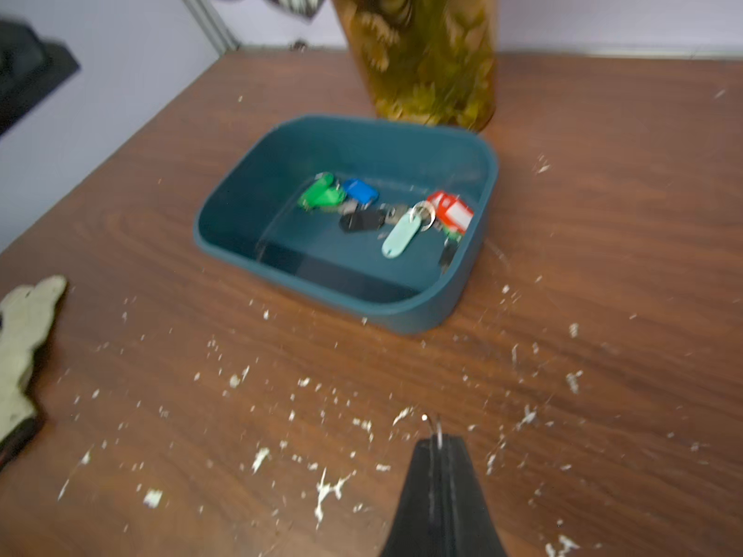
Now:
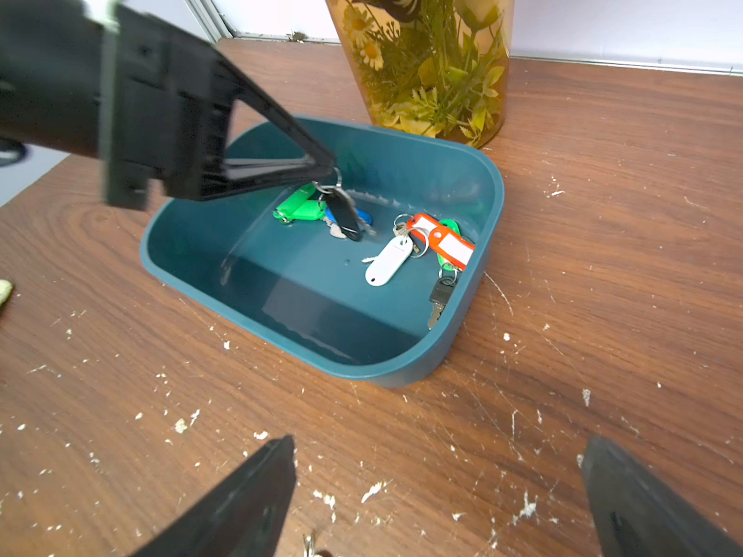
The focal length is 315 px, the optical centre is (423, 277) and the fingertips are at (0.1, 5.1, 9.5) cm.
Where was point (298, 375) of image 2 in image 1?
[331, 332]
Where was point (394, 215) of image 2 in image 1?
[402, 197]
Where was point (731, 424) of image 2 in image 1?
[691, 341]
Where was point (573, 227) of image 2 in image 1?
[559, 197]
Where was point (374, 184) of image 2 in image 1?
[384, 171]
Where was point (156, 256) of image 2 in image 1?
[206, 234]
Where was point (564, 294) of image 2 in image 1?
[552, 251]
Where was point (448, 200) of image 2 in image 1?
[449, 179]
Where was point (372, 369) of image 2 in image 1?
[395, 306]
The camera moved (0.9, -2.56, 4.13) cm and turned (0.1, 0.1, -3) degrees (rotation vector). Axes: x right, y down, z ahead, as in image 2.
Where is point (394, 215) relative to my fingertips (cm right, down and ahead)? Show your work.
In image 1: (402, 197)
Lens distortion: small, but non-square pixels can throw off triangulation
Depth ≈ 29.2 cm
Right of the camera ≈ -2.7 cm
Down from the camera ≈ -5.4 cm
Offset = (right, down, depth) - fingertips = (-2.7, -5.4, 29.2) - (0.1, 5.1, 9.5) = (-2.8, -10.5, 19.7) cm
Between the fingers? no
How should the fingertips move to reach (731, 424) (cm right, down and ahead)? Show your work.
In image 1: (691, 341)
Lens distortion: small
Without the rotation = (691, 341) rotated by (-0.1, -0.1, 3) degrees = (686, 355)
Disparity in y = 355 - 424 = -69 px
Pixels from centre = 355 - 277 = 78 px
Depth = (focal length · move down - pixels from centre · move ahead) / disparity = (315 · (-2.56) - 78 · 4.13) / (-69) = (-806.4 - 322.14) / (-69) = -1128.54 / (-69) = 16.4 cm
Right of the camera ≈ 16.1 cm
Down from the camera ≈ 7.2 cm
Offset = (right, down, depth) - fingertips = (16.1, 7.2, 16.4) - (0.1, 5.1, 9.5) = (16.0, 2.1, 6.9) cm
Between the fingers? no
